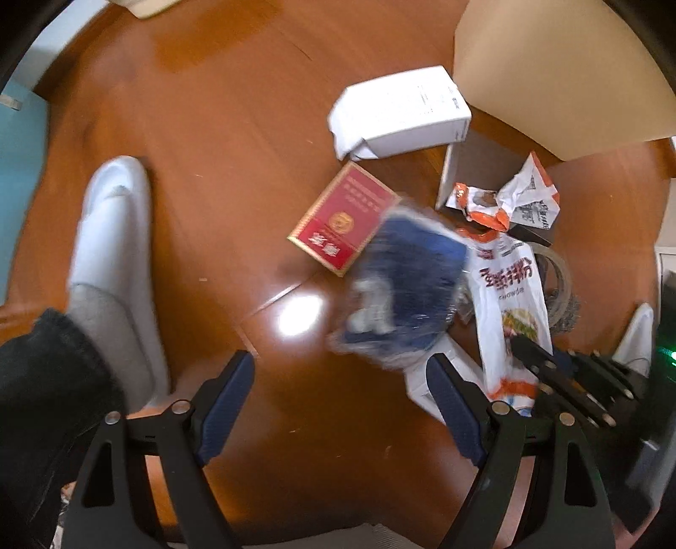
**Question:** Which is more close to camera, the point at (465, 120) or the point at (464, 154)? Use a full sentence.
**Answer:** Of the point at (465, 120) and the point at (464, 154), the shallower in depth is the point at (465, 120).

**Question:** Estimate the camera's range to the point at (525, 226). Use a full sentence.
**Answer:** From the viewpoint of this photo, the point at (525, 226) is 213 millimetres away.

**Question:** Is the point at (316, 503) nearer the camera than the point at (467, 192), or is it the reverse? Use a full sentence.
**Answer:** When the point at (316, 503) and the point at (467, 192) are compared by distance to the camera, the closer is the point at (467, 192).

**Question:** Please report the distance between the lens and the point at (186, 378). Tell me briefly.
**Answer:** The point at (186, 378) sits 278 millimetres from the camera.

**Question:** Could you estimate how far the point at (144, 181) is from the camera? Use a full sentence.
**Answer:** The distance from the camera to the point at (144, 181) is 234 millimetres.

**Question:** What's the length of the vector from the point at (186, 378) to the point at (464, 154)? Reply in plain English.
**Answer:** Straight-line distance, the point at (186, 378) to the point at (464, 154): 424 millimetres.

